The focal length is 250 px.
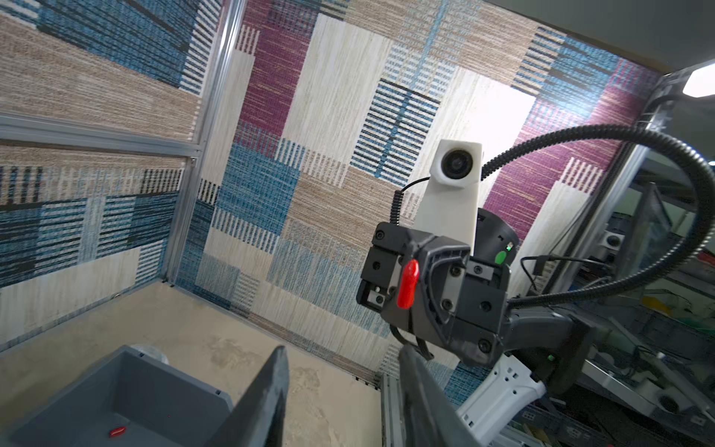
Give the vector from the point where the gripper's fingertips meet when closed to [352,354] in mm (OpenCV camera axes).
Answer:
(20, 331, 647)

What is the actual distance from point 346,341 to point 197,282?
19.47 inches

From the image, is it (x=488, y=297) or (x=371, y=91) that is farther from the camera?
(x=371, y=91)

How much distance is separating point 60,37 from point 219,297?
2.096 feet

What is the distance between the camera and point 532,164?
1.980 feet

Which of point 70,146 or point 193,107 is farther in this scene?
point 193,107

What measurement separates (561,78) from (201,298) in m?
1.069

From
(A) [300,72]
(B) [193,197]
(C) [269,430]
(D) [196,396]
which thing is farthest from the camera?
(B) [193,197]

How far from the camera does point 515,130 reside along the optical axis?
595 millimetres

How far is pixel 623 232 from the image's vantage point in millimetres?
563

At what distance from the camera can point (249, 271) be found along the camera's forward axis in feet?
2.477

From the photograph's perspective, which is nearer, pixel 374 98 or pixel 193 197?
pixel 374 98

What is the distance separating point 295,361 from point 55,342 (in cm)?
48.0

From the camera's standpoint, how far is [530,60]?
0.566 metres

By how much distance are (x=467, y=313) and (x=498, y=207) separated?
0.558m

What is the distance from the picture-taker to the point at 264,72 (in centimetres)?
66.4

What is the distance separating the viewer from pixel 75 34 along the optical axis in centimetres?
38.5

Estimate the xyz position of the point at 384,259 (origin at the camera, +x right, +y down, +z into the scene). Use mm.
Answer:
(30, 31, 200)

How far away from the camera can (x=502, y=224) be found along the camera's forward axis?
25.2cm

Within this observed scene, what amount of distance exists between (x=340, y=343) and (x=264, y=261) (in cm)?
31.9

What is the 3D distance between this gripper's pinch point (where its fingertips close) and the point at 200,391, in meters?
0.426

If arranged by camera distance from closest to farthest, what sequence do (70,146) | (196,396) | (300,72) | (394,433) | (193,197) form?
1. (196,396)
2. (70,146)
3. (394,433)
4. (300,72)
5. (193,197)

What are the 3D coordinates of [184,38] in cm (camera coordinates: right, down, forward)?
(-36.1, -37.5, 56.3)

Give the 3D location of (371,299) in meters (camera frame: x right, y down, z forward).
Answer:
(0.020, 0.063, 0.202)

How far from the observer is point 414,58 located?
598 mm

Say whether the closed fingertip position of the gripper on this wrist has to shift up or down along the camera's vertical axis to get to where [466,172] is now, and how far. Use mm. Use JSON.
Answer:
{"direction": "up", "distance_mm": 82}

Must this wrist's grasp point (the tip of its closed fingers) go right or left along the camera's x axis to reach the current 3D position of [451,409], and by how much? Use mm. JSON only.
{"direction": "right", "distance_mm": 28}
